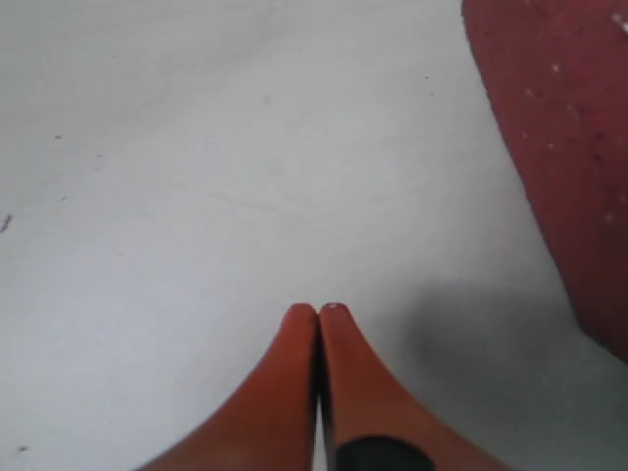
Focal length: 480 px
Query: which one closer to camera, pixel (336, 357) or pixel (73, 72)?
Result: pixel (336, 357)
Query: For the log: distance between pixel (435, 232) and pixel (180, 208)? Answer in centimeters.
Result: 9.4
Query: What distance separates pixel (336, 357) from pixel (331, 242)? Answer in centimeters.
Result: 8.6
Query: What's the distance to pixel (331, 242) from the camera position? Answer in centimeters.
Result: 17.4
Query: In the actual world, pixel (73, 72) is how far from pixel (246, 139)? Answer in centimeters.
Result: 7.7
